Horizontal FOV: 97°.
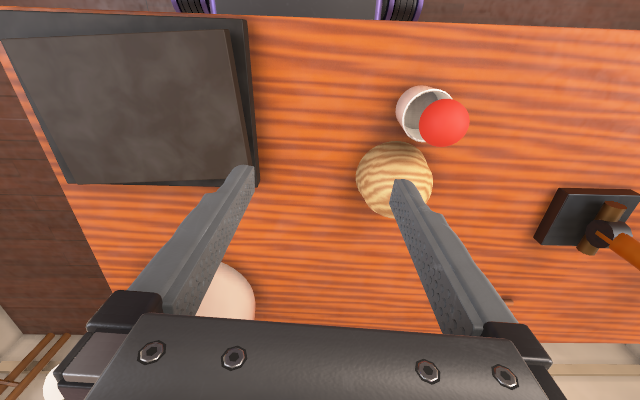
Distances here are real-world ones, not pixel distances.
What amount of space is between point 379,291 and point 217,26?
0.556 meters

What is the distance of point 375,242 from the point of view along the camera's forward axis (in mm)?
551

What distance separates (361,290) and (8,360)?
2.403 metres

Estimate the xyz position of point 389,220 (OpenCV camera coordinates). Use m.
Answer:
(0.129, 0.038, 0.525)

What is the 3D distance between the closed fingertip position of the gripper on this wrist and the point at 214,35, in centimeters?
27.1

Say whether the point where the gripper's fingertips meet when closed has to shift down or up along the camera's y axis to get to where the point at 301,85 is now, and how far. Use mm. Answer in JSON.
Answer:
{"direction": "up", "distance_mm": 155}

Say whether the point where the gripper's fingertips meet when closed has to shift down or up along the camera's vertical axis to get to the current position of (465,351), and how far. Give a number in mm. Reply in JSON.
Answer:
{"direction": "down", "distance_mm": 40}

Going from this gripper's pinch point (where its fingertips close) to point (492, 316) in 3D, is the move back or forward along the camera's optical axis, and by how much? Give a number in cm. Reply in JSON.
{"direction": "back", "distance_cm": 8.8}

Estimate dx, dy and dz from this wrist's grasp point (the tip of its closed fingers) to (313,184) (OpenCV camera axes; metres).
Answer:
(-0.013, -0.018, 0.317)

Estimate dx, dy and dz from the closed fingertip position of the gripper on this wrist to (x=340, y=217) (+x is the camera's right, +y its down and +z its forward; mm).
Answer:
(35, 41, 352)

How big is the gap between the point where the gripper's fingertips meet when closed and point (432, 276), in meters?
0.083

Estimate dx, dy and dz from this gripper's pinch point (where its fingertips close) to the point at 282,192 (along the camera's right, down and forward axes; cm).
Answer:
(-6.7, -0.4, 32.4)

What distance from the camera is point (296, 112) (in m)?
0.424

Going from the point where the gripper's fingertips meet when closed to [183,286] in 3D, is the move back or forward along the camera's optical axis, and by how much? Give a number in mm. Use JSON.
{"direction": "back", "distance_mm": 87}

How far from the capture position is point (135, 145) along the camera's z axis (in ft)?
1.288

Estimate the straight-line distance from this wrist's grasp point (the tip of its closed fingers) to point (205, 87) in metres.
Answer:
0.272

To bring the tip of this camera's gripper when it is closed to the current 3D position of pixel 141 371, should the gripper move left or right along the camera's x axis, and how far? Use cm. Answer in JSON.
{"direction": "left", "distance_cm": 3.3}

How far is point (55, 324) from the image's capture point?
182.7cm

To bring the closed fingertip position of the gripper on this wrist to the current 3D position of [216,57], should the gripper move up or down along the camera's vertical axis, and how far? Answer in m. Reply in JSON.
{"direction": "up", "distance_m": 0.162}

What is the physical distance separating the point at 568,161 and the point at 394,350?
0.579 m
